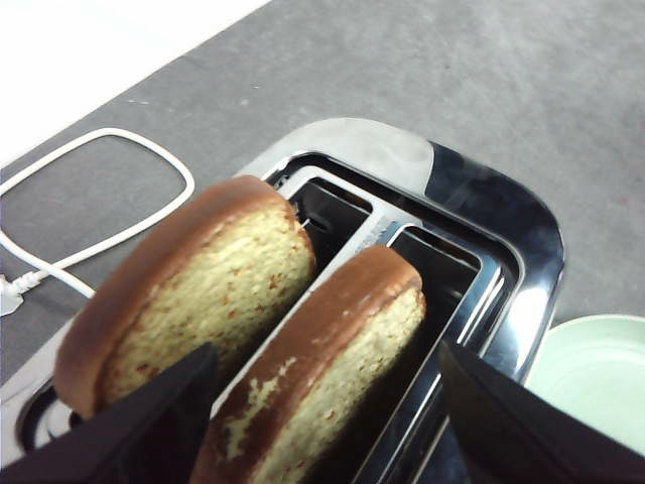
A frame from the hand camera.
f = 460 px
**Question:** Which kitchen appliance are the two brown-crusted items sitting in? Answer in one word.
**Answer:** Toaster

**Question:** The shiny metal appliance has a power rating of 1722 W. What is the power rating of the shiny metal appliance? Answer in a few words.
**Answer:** 1722 W

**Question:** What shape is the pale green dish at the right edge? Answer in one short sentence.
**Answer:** The dish is round.

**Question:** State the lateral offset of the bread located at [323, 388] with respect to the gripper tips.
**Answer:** left 0.3 centimetres

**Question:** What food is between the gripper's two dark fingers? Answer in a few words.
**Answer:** A slice of bread

